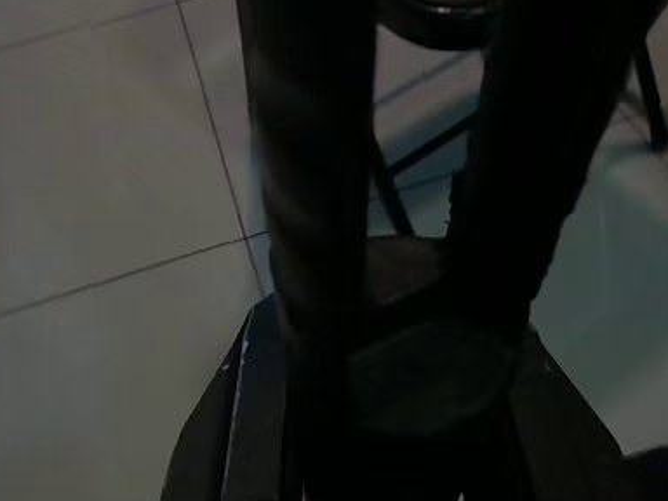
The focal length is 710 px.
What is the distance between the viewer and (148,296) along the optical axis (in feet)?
2.909

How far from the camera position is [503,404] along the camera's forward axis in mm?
76

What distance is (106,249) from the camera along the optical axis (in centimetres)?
92.9

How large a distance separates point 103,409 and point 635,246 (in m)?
0.652

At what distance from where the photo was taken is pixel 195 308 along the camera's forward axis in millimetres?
872

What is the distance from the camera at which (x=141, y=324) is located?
2.844ft

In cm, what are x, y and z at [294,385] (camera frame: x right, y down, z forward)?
(-0.4, 1.3, 7.1)

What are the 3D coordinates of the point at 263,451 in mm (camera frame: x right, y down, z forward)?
(-7, 19, 70)

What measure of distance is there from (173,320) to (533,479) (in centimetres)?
82.7

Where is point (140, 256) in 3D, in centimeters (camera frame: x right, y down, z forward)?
(-25.2, 0.7, 91.9)

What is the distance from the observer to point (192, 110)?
1054 mm

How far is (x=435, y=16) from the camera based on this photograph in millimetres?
571

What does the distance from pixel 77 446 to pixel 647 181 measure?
0.754m

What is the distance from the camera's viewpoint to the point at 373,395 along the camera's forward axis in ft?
0.224

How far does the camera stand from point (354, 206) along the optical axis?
60 millimetres
